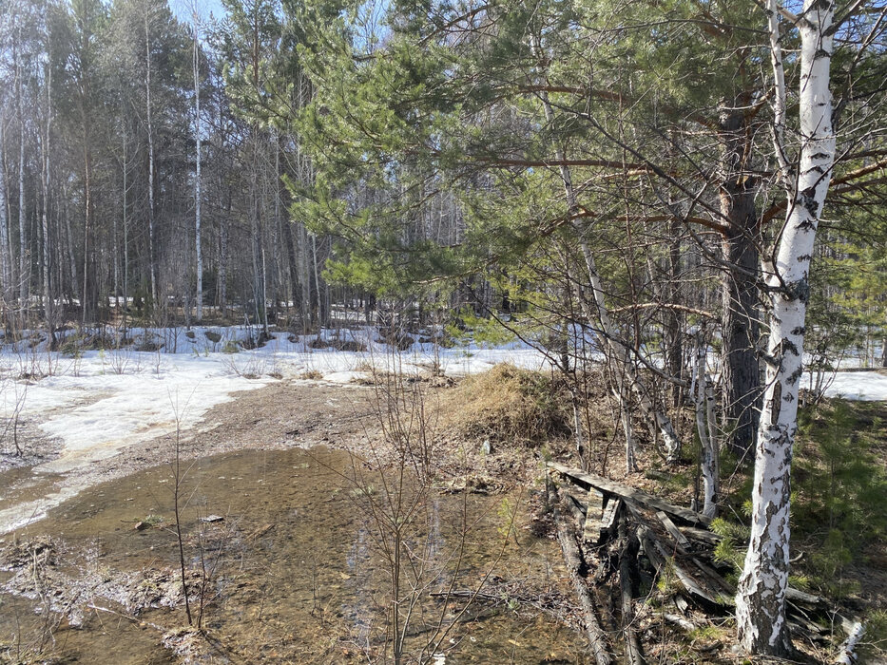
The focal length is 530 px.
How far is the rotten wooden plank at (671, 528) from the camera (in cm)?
376.2
